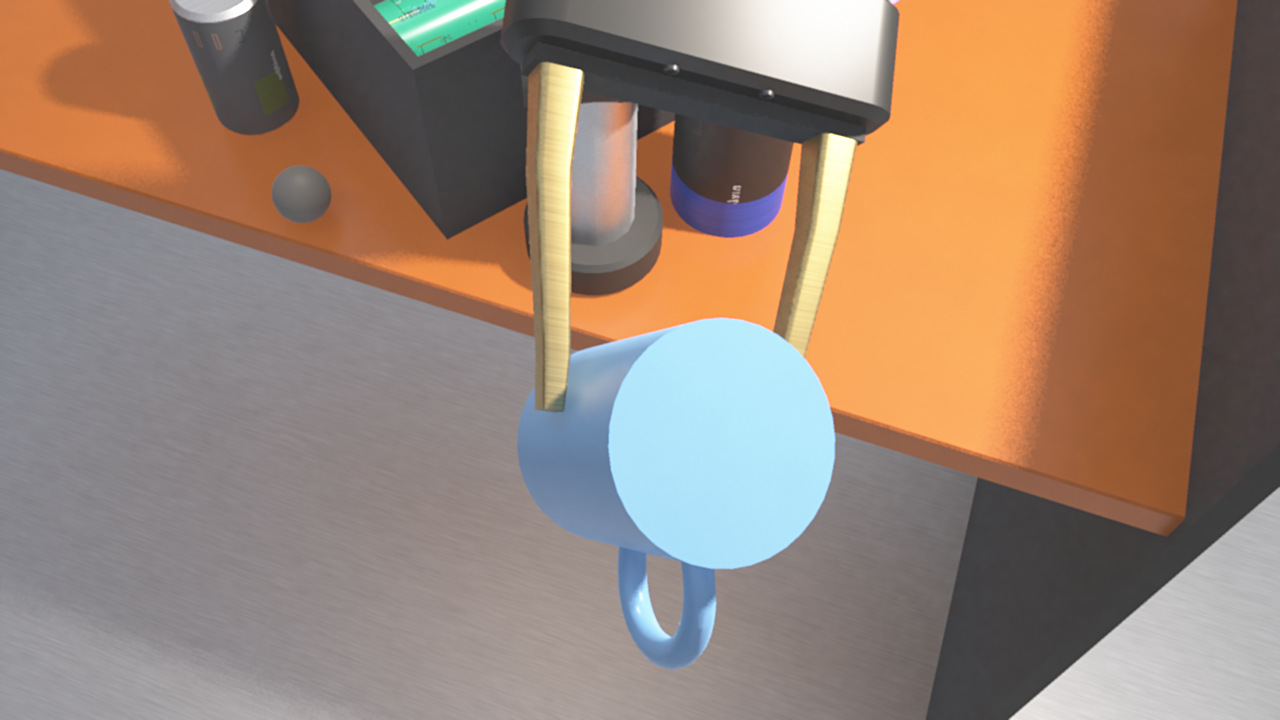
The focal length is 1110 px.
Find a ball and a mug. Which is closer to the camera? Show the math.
Ball: at (301, 194), depth ~ 81.0 cm
Mug: at (683, 461), depth ~ 30.9 cm
Depths: 30.9 < 81.0
Closer to the camera: mug
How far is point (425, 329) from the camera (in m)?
1.723
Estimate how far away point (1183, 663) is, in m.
1.468
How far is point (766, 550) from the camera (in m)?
0.316
